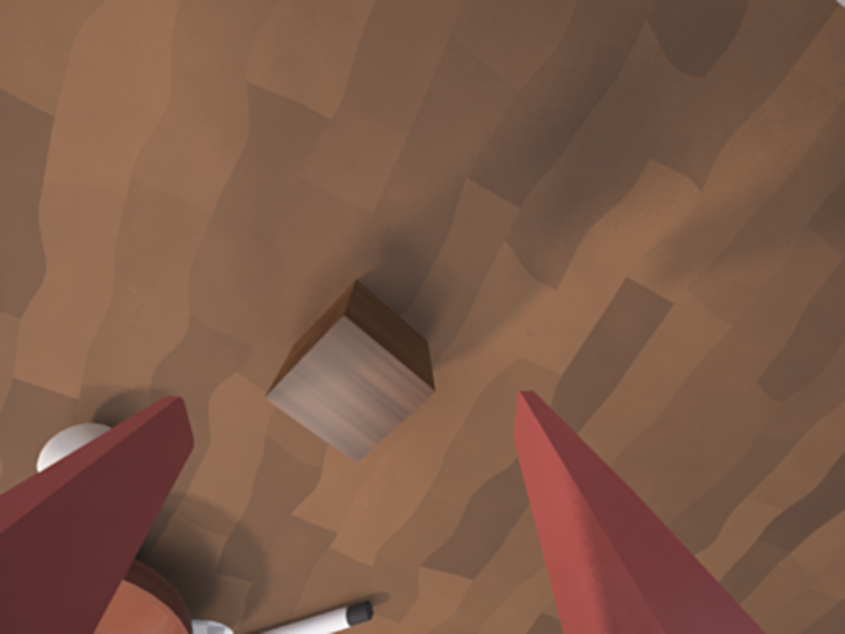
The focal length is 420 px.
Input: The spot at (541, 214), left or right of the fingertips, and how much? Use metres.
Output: 0.064m right
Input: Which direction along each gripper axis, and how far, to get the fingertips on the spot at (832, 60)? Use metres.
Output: 0.157m right / 0.099m up / 0.056m forward
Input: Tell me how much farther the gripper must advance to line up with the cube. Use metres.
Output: ~0.011m
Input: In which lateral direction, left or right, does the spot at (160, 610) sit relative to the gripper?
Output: Left
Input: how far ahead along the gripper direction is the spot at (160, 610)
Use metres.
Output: ~0.036m
